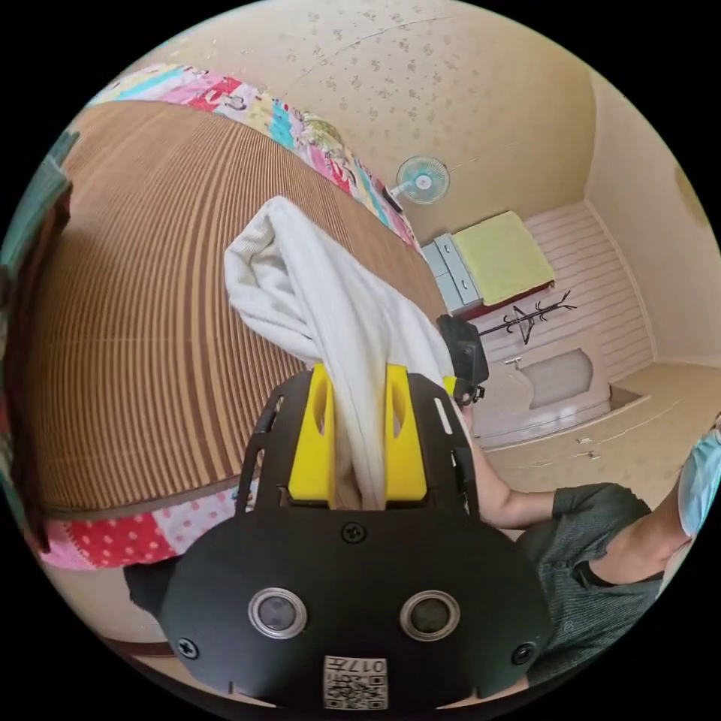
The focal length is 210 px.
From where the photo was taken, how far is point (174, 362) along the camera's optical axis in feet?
0.554

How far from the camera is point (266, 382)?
0.836 ft

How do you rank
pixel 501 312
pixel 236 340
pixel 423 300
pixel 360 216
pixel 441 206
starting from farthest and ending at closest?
pixel 501 312 → pixel 441 206 → pixel 423 300 → pixel 360 216 → pixel 236 340

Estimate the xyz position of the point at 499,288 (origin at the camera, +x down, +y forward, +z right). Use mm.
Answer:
(-903, 2020, 1543)

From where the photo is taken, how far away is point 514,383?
235.7 cm

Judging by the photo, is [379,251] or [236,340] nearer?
[236,340]

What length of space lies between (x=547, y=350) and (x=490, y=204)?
74.37 inches

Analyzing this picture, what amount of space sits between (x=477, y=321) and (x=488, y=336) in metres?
0.240

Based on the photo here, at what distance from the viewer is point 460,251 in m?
2.118

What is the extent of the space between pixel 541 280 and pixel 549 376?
3.980ft

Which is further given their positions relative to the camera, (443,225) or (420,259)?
(443,225)

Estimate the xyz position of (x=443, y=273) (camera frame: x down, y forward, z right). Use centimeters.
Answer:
(-109.3, 221.1, 92.7)

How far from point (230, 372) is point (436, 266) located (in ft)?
8.401

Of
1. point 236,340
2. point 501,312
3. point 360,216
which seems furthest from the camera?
point 501,312

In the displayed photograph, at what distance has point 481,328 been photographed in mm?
2489

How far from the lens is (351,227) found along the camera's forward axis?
2.037 feet

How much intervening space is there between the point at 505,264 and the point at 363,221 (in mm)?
2113

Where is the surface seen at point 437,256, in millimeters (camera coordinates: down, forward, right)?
(-1318, 2213, 875)

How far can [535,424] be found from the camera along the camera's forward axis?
221.9 cm

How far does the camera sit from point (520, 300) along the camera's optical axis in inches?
83.43

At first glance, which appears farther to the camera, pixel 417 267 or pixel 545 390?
pixel 545 390

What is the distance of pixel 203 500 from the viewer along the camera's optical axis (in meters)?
0.151

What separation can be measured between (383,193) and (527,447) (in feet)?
7.685
